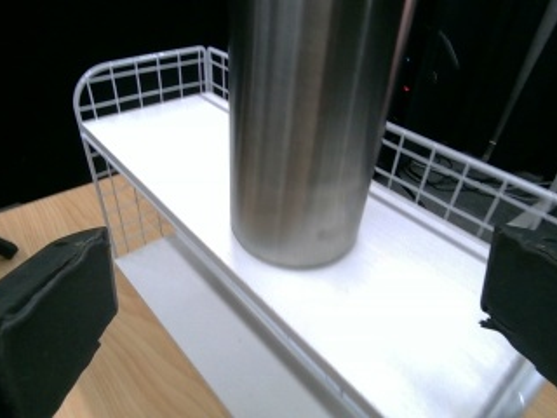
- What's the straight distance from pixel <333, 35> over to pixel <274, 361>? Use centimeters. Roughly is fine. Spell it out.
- Thirty-two centimetres
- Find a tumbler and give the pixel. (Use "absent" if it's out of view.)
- <307, 131>
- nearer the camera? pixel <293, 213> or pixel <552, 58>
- Pixel <293, 213>
